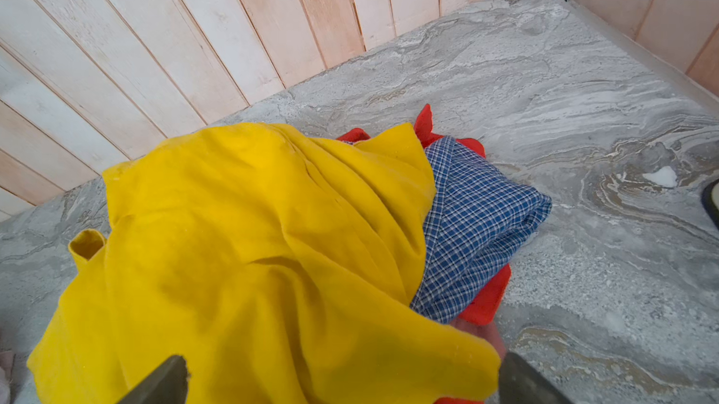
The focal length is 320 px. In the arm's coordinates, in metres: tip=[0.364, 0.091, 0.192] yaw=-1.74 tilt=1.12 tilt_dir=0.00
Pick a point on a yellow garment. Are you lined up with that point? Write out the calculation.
Yellow garment: pixel (252, 256)
Going straight down, the gripper lands at: (384, 393)
Offset right in the image ≈ -0.058 m
Offset up in the image ≈ 0.058 m
Image right, in the arm's axes = (cos(yaw), sin(yaw)) = (cos(-1.74), sin(-1.74)) = (-0.168, -0.986)
Image up, in the arm's axes = (-sin(yaw), cos(yaw)) = (0.986, -0.168)
Move = offset right × image right + offset up × image up = -0.058 × (-0.168, -0.986) + 0.058 × (0.986, -0.168) = (0.067, 0.047) m
Target = tip + move = (0.364, 0.091) + (0.067, 0.047) = (0.431, 0.138) m
Length of the move = √(0.067² + 0.047²) = 0.082 m
Lined up (within 0.02 m)? 0.082 ≥ 0.02, so no
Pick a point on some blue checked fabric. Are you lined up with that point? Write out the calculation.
Blue checked fabric: pixel (475, 217)
Going straight down, the gripper lands at: (384, 393)
Offset right in the image ≈ 0.063 m
Offset up in the image ≈ 0.101 m
Image right, in the arm's axes = (cos(yaw), sin(yaw)) = (cos(-1.74), sin(-1.74)) = (-0.168, -0.986)
Image up, in the arm's axes = (-sin(yaw), cos(yaw)) = (0.986, -0.168)
Move = offset right × image right + offset up × image up = 0.063 × (-0.168, -0.986) + 0.101 × (0.986, -0.168) = (0.089, -0.079) m
Target = tip + move = (0.364, 0.091) + (0.089, -0.079) = (0.453, 0.012) m
Length of the move = √(0.089² + (-0.079)²) = 0.119 m
Lined up (within 0.02 m)? 0.119 ≥ 0.02, so no
